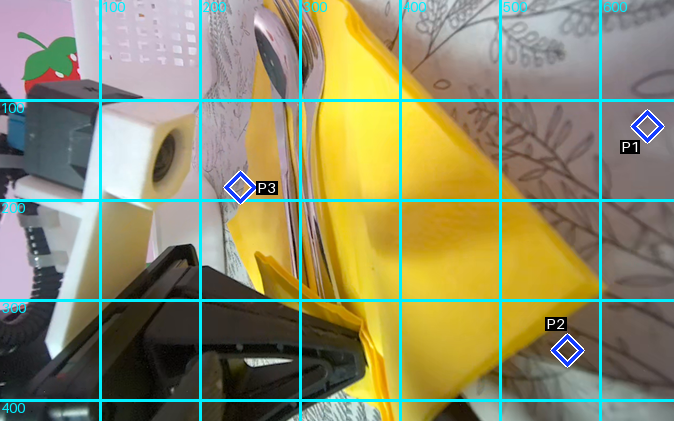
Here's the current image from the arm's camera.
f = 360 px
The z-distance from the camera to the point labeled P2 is 3.3 in.
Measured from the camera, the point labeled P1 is 2.5 in away.
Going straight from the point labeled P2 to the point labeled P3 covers 10.3 in.
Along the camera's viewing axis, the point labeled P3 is 11.9 in out.
